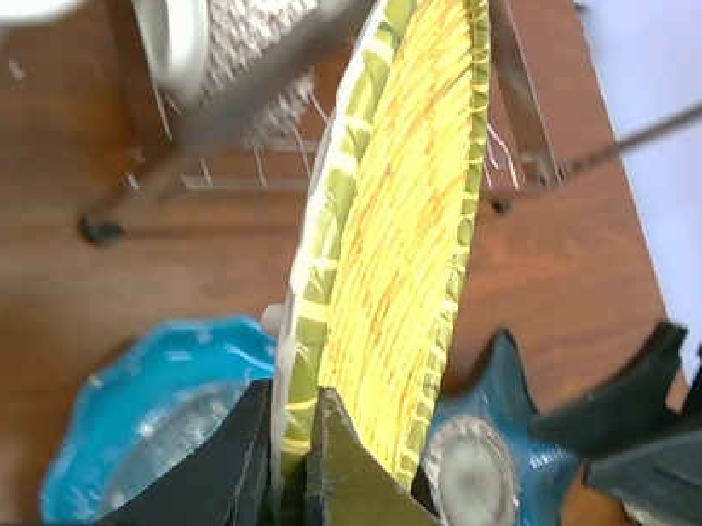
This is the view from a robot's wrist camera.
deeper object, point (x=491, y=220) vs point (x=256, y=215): point (x=491, y=220)
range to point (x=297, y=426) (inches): 4
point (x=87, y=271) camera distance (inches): 14
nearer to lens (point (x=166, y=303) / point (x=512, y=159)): point (x=166, y=303)
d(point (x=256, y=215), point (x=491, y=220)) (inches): 10
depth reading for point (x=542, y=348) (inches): 24
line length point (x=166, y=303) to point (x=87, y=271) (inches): 2
